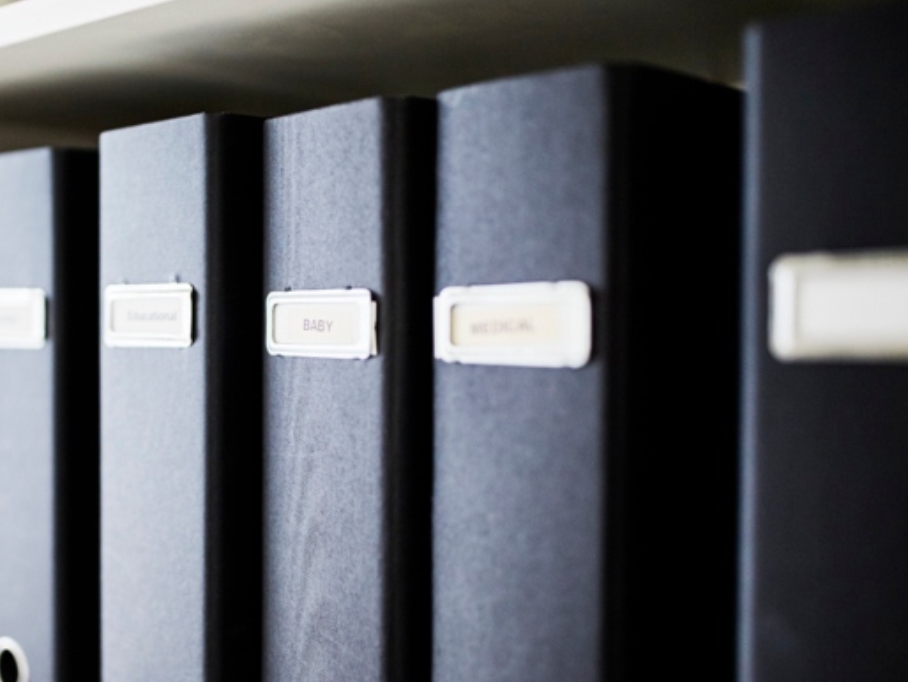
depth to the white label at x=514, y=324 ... 27.7 in.
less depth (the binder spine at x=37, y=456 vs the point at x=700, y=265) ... The point at x=700, y=265.
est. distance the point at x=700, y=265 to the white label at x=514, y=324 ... 3.0 in.
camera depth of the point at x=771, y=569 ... 25.7 in.
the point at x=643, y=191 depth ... 27.0 in.
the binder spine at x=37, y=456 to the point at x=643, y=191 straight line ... 14.0 in.
